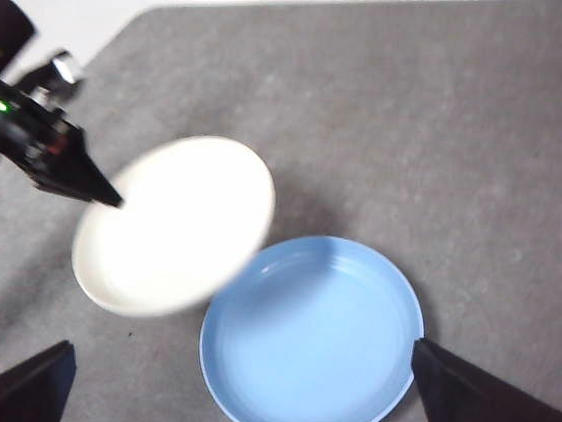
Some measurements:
Q: Can you estimate how wide the white plate at <192, 220> actually is? Answer in cm.
A: Around 19.3 centimeters.
Q: The white plate at <192, 220> and the blue plate at <309, 337>: distance? Answer in cm.
A: Around 15.5 centimeters.
Q: how far away is the blue plate at <309, 337> from the camera in this shot
Answer in cm.
A: Around 42.0 centimeters.
